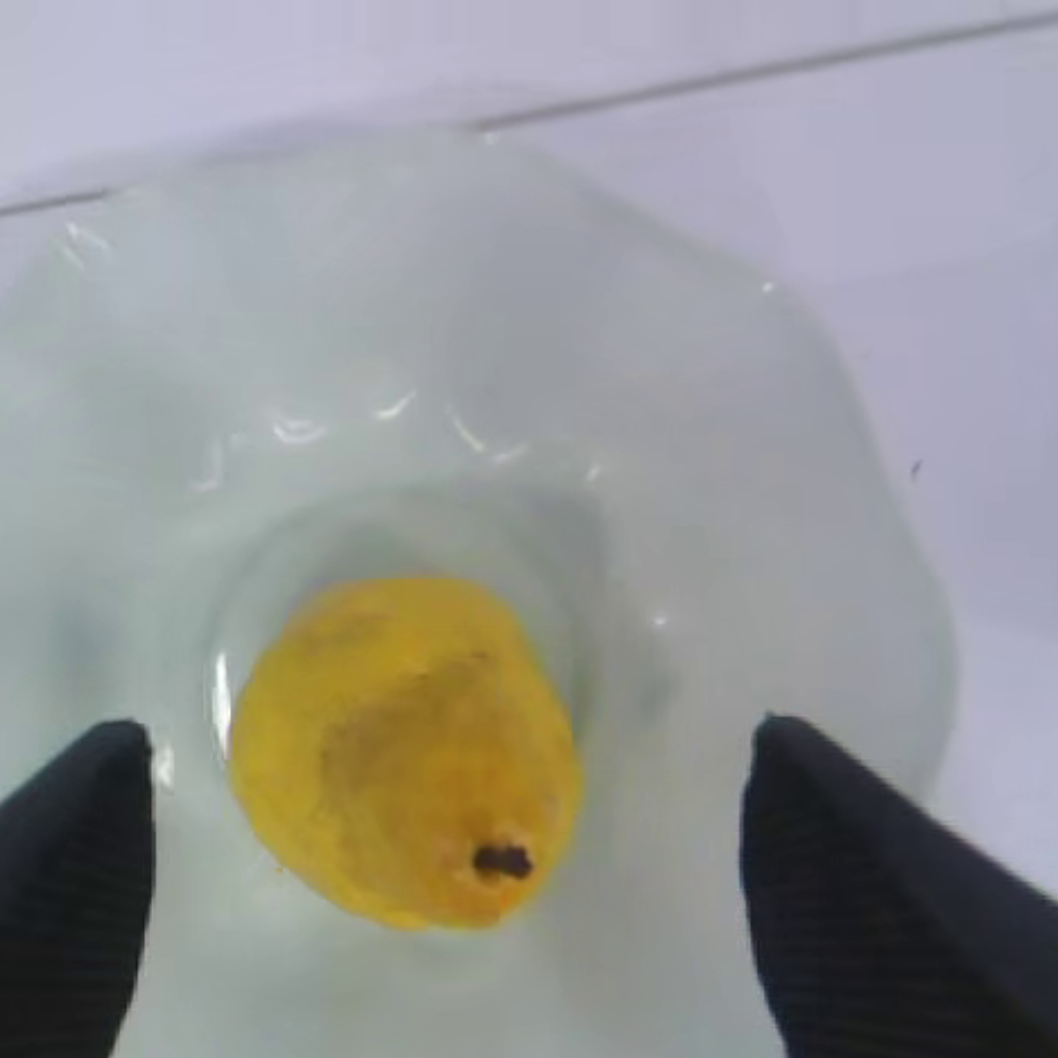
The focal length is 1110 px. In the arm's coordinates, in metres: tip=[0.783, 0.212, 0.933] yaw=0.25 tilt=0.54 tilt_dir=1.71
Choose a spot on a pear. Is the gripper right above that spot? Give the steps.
Pear: at (408, 744)
Spot straight below the gripper: (412, 760)
Offset right in the image ≈ 0.000 m
Offset up in the image ≈ 0.002 m
Image right, in the arm's axes = (cos(yaw), sin(yaw)) = (cos(0.25), sin(0.25)) = (0.969, 0.247)
Image up, in the arm's axes = (-sin(yaw), cos(yaw)) = (-0.247, 0.969)
Move = offset right × image right + offset up × image up = 0.000 × (0.969, 0.247) + 0.002 × (-0.247, 0.969) = (0.000, 0.002) m
Target = tip + move = (0.783, 0.212) + (0.000, 0.002) = (0.783, 0.214) m
Distance to move = √(0.000² + 0.002²) = 0.002 m
Lined up (within 0.02 m)? 0.002 < 0.02, so yes
